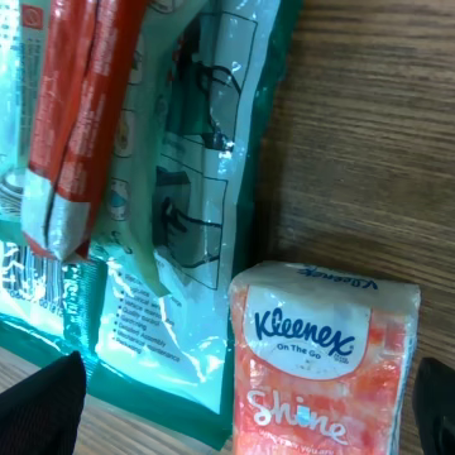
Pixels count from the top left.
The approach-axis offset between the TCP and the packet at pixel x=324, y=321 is 0.021 meters.
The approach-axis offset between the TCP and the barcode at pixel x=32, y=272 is 0.088 meters.
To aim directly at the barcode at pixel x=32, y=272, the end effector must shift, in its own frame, down.
